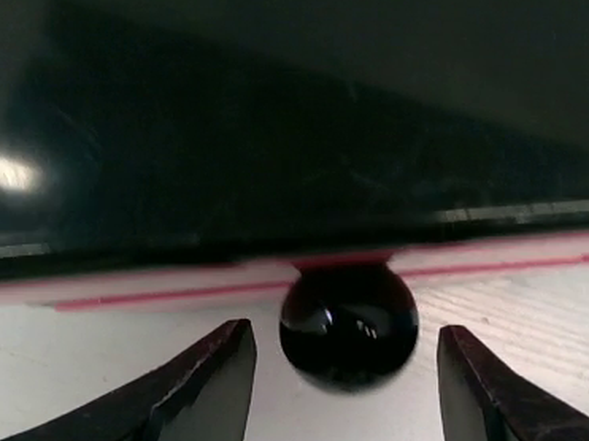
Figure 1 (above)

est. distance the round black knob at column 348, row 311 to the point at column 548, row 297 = 181 mm
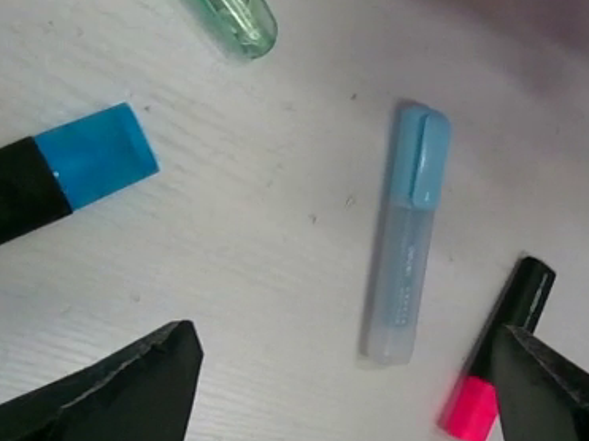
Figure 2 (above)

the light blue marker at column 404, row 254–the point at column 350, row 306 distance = 34 mm
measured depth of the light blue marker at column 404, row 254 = 277 mm
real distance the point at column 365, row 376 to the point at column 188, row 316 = 92 mm
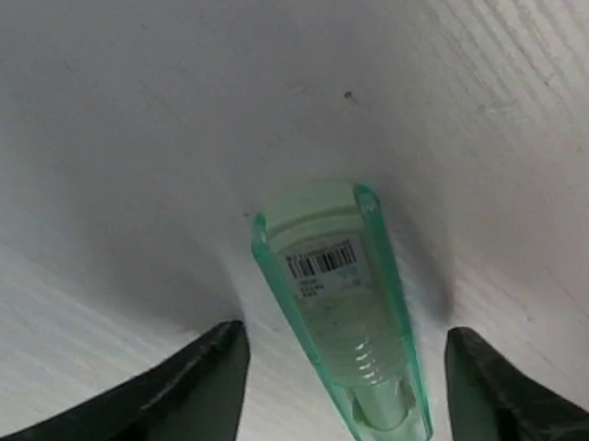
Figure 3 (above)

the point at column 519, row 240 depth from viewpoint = 137 mm
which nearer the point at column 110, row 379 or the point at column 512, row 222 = the point at column 512, row 222
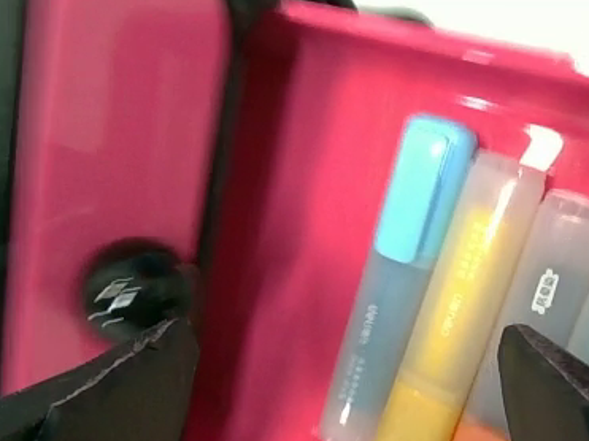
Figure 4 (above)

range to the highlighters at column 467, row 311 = 177 mm
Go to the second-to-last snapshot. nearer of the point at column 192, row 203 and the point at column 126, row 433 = the point at column 126, row 433
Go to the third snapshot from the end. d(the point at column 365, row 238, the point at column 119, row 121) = 117 mm
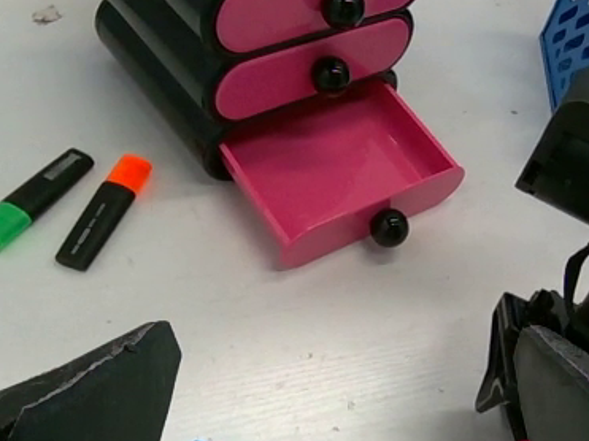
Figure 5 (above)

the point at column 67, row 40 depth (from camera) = 618 mm
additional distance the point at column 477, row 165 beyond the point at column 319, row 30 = 117 mm
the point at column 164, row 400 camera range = 148 mm
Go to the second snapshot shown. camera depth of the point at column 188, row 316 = 248 mm
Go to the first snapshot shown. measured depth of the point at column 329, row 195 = 108 mm
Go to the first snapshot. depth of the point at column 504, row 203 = 105 mm
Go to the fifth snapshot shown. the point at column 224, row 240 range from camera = 487 mm
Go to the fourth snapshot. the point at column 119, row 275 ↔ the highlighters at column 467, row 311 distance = 96 mm
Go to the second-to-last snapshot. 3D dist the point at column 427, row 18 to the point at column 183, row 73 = 150 mm
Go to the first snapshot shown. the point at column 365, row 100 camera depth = 109 mm
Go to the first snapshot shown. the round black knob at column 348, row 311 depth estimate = 130 mm
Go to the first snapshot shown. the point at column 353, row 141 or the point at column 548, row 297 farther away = the point at column 548, row 297
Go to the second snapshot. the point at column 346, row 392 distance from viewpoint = 284 mm
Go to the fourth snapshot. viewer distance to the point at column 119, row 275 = 156 mm
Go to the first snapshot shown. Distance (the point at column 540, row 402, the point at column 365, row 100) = 58 mm
